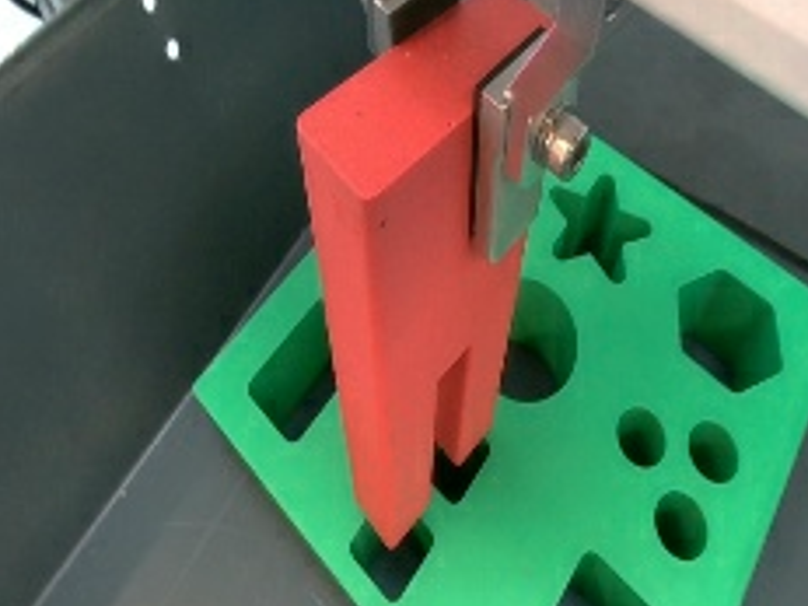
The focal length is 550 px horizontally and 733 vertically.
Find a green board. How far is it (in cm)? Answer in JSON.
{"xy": [652, 464], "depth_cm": 25.4}
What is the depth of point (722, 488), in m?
0.23
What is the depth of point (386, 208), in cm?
11.3
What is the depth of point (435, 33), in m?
0.13
